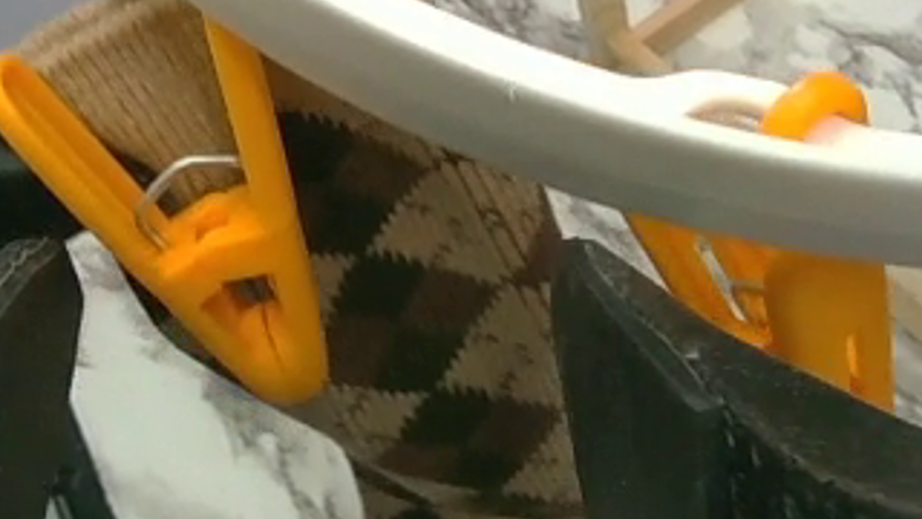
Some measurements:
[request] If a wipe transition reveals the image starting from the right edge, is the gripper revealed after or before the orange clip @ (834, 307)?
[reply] after
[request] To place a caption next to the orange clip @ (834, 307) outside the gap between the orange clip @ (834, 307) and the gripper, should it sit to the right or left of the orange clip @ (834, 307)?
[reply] right
